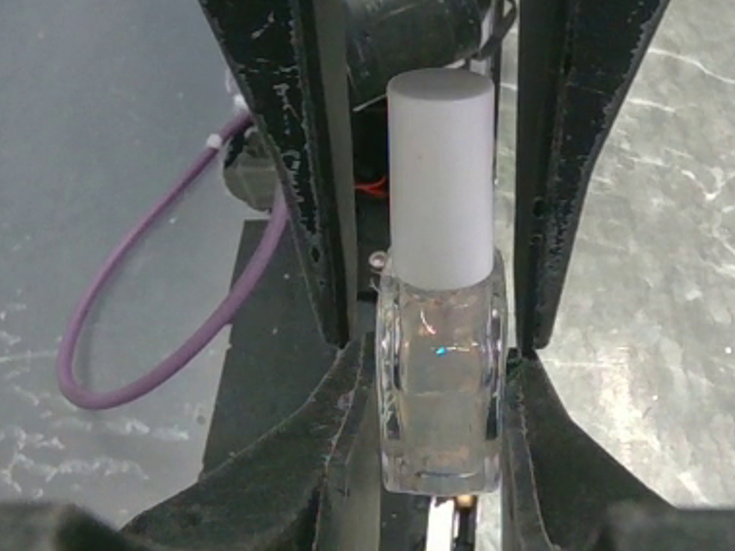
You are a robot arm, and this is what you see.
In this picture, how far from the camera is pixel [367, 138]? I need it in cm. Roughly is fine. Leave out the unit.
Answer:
44
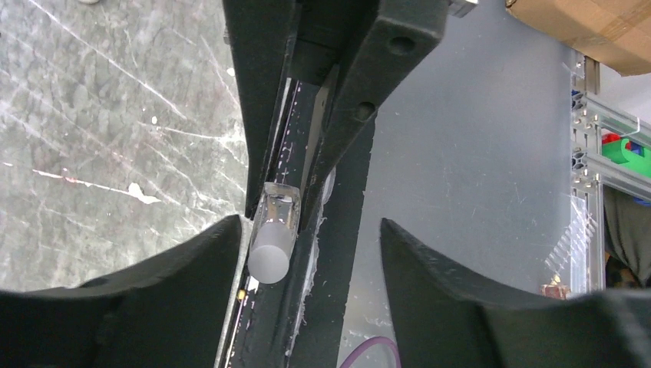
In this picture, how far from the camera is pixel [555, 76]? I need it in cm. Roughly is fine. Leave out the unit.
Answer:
61
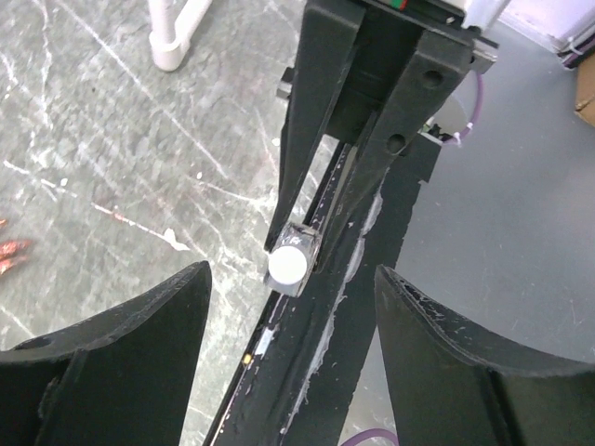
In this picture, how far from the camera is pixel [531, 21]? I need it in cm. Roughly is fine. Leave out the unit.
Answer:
69
